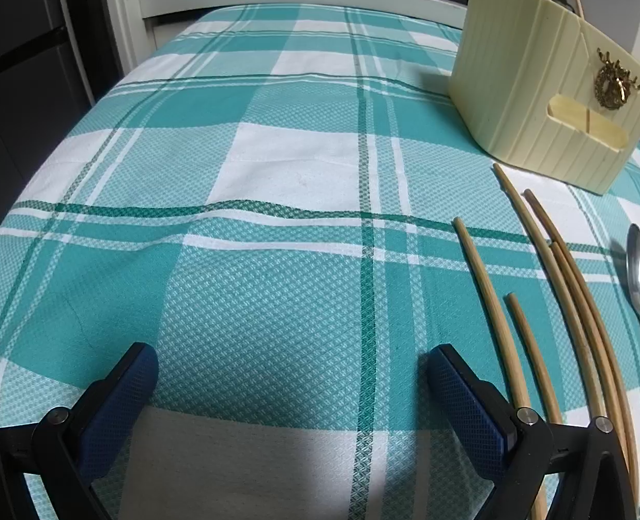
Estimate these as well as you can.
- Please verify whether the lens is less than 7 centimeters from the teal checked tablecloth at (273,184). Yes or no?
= no
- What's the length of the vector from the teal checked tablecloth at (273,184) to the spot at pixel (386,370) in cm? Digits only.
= 10.4
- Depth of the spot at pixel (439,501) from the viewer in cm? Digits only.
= 8.1
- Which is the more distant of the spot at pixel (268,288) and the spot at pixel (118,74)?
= spot at pixel (118,74)
